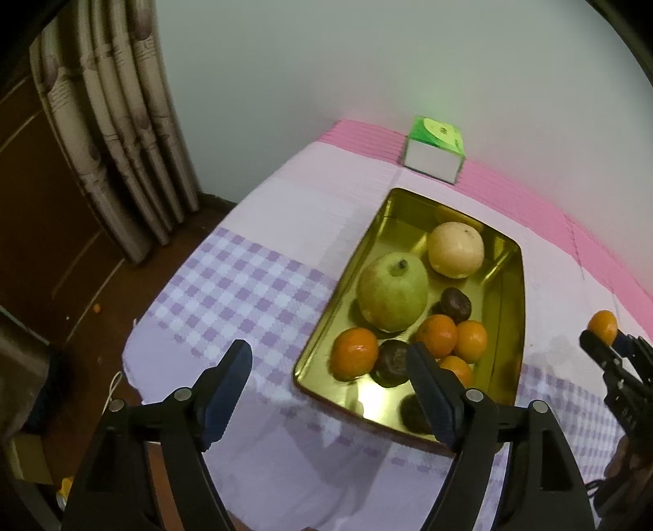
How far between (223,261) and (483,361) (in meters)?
0.295

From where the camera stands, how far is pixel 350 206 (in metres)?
0.316

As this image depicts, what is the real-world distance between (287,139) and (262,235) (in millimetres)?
449

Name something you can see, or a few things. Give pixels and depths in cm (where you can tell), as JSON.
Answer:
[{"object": "pale yellow round fruit", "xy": [455, 249], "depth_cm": 23.1}, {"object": "dark wooden floor", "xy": [61, 253]}, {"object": "gold tin tray", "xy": [511, 261], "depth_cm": 24.2}, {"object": "green apple", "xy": [392, 291], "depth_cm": 18.1}]

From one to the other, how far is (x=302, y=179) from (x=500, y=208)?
0.334 metres

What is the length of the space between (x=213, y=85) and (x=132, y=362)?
732 mm

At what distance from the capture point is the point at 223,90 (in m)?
0.522

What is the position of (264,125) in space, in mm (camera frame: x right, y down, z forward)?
(-172, -415, 585)

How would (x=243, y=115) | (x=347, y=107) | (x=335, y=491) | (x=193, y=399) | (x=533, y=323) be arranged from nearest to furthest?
1. (x=193, y=399)
2. (x=335, y=491)
3. (x=533, y=323)
4. (x=347, y=107)
5. (x=243, y=115)

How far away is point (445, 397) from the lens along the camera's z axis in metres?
0.071

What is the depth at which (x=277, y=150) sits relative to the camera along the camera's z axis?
641 mm

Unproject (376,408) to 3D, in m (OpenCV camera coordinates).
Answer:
(0.041, 0.110, 0.186)

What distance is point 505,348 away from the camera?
19.4cm

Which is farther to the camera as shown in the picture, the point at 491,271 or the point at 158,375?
the point at 491,271

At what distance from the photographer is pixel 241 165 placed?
74.7 cm

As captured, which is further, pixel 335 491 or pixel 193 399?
pixel 335 491

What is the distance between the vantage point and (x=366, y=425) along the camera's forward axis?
0.587 feet

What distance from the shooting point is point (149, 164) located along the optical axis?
68.3 cm
